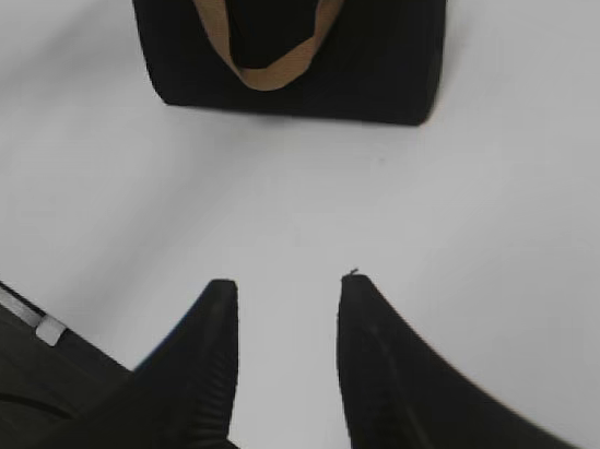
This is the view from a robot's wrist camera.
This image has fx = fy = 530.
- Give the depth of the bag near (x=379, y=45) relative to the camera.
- About 15.8 inches.
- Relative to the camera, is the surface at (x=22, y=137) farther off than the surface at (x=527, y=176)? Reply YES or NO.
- YES.
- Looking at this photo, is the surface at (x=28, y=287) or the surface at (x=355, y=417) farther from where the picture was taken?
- The surface at (x=28, y=287) lies farther out.
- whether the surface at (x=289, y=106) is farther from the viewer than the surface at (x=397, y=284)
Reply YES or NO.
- YES.
